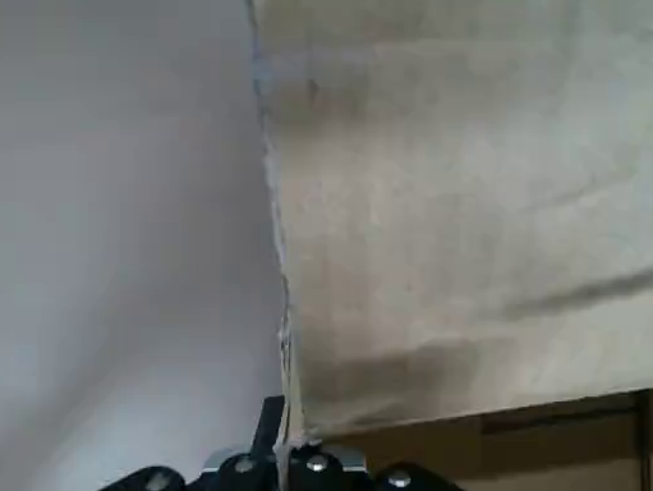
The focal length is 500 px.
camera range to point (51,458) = 15.8 inches
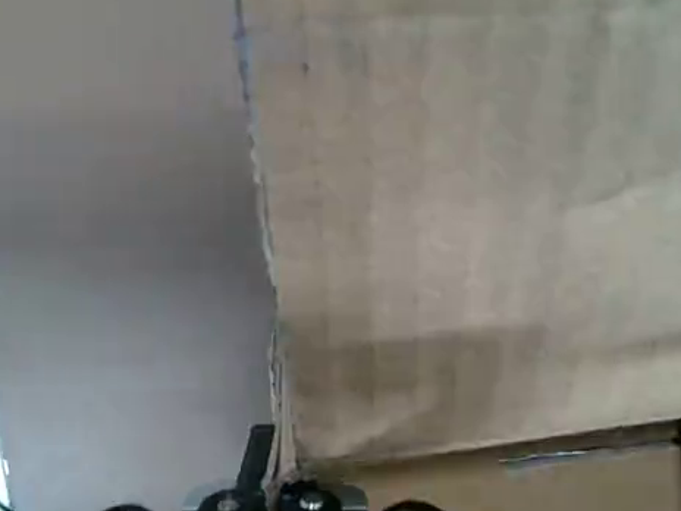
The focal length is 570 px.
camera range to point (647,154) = 5.2 inches
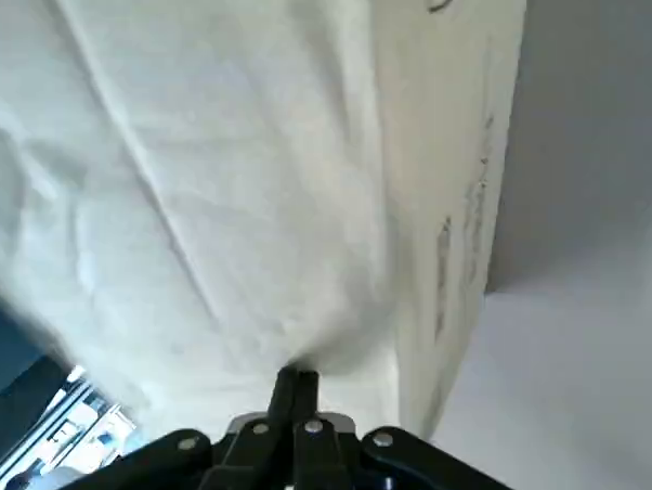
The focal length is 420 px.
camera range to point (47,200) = 6.1 inches
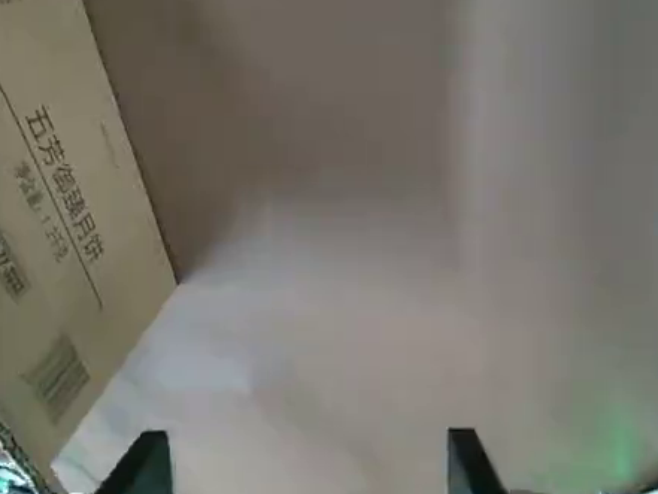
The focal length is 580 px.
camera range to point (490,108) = 13.9 inches
